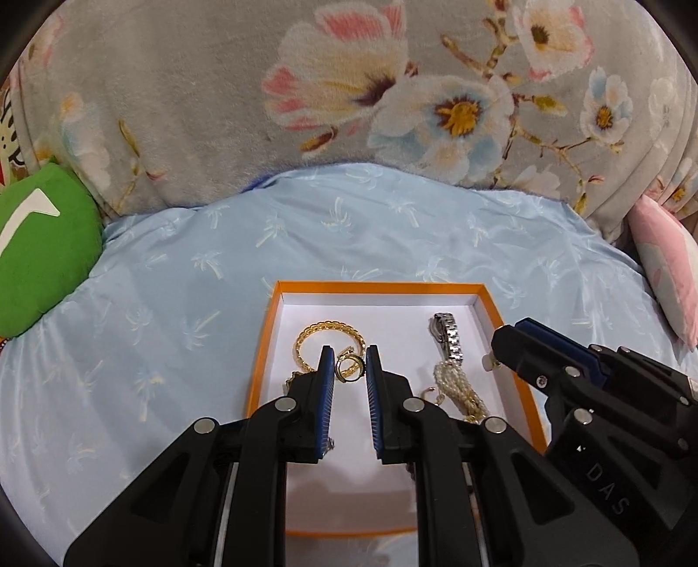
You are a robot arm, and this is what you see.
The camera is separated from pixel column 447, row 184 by 36.4 centimetres.
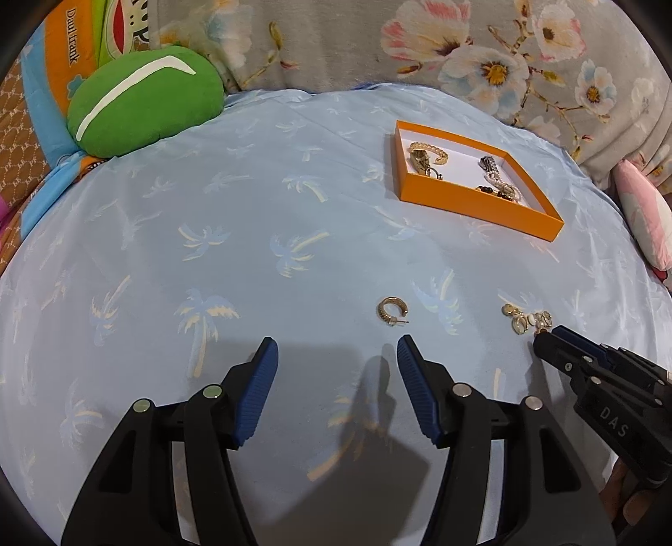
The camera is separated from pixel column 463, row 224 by 22.7 centimetres.
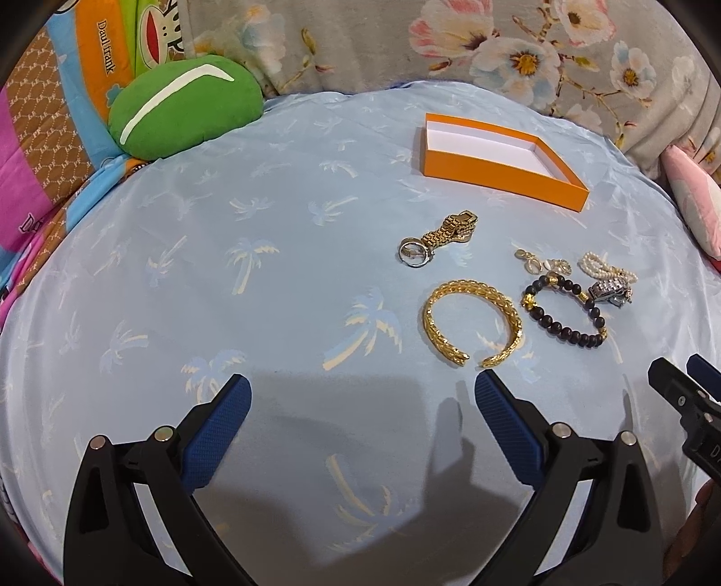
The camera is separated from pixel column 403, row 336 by 14.8 centimetres.
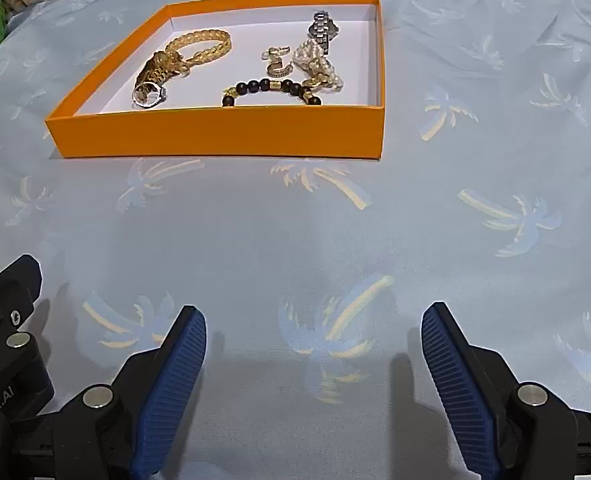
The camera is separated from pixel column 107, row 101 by 28.4 centimetres.
